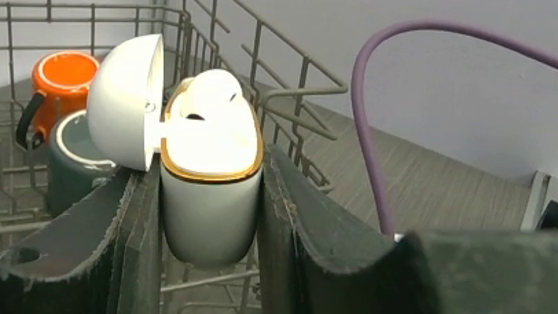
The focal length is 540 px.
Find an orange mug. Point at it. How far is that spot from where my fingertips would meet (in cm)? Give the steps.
Where the fingertips would meet: pixel (210, 153), depth: about 14.9 cm
Orange mug: pixel (63, 73), depth: about 60.5 cm
Ahead = object depth - fingertip depth = 60.5 - 14.9 = 45.6 cm
Right of the fingertips: about -17.5 cm
Down from the fingertips: about -3.3 cm
Straight-line distance = sqrt(ahead^2 + right^2 + down^2) = sqrt(45.6^2 + (-17.5)^2 + (-3.3)^2) = 49.0 cm
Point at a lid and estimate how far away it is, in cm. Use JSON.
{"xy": [125, 101], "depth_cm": 11.1}
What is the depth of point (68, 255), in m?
0.07
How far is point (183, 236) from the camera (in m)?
0.12
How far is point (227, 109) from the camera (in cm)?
13.0
